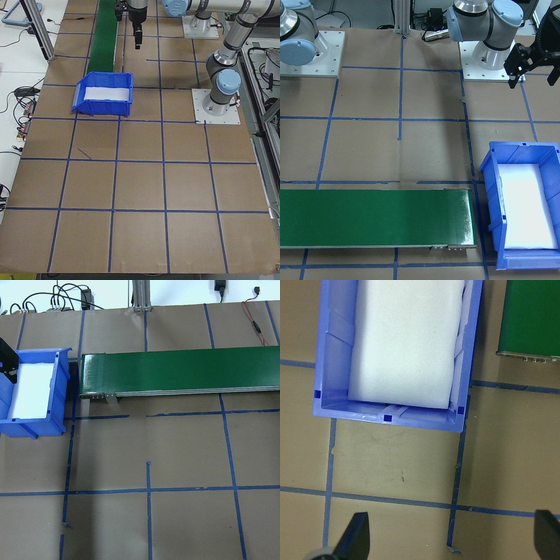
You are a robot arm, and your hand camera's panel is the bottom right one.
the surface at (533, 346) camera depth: 40.6 centimeters
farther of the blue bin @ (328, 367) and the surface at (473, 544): the surface at (473, 544)
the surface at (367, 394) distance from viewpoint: 46.5 centimeters
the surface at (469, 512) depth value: 51.8 centimeters
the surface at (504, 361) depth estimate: 47.9 centimeters
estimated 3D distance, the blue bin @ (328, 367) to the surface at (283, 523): 35.2 centimeters
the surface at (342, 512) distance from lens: 53.1 centimeters
